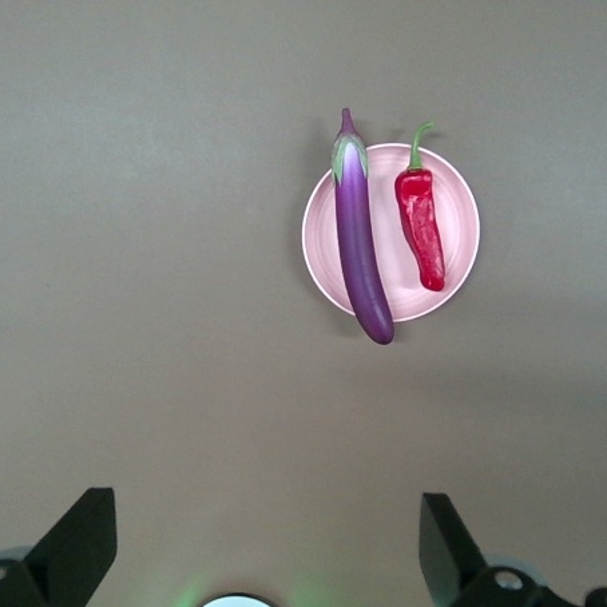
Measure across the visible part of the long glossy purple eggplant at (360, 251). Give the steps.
Physical size ≈ 23.0 cm
Edge pixels: (341, 125), (374, 339)
Apparent size = √((374 − 341)² + (339 − 125)²) = 217 px
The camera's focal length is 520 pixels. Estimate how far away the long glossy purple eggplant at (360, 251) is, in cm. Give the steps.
Distance from the camera = focal length × physical size / apparent size = 520 × 23.0 / 217 = 55.1 cm
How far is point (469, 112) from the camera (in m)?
0.575
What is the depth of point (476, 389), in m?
0.645
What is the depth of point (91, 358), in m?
0.650
